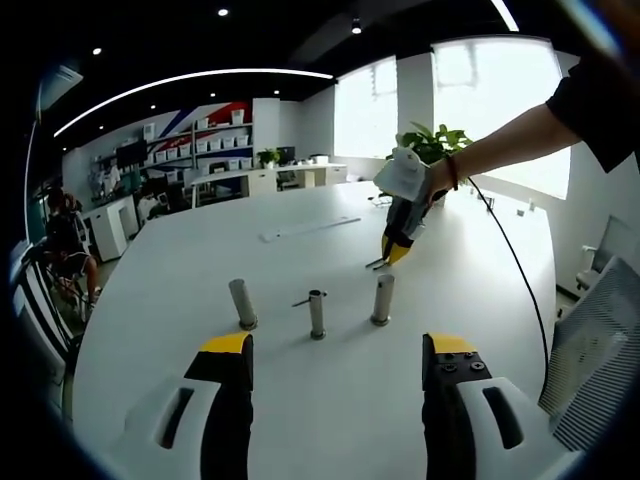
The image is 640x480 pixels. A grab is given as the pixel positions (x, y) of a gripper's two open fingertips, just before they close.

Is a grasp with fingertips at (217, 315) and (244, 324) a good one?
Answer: No

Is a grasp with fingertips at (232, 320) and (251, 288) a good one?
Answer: Yes

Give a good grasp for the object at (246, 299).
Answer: [[226, 307], [258, 299]]

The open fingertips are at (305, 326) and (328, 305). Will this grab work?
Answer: Yes

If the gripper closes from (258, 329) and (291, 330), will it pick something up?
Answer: No

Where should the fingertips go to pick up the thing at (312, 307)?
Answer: [[300, 315], [332, 314]]

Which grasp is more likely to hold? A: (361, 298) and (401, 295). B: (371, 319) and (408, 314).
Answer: A

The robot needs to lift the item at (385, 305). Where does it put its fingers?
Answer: [[365, 298], [400, 299]]

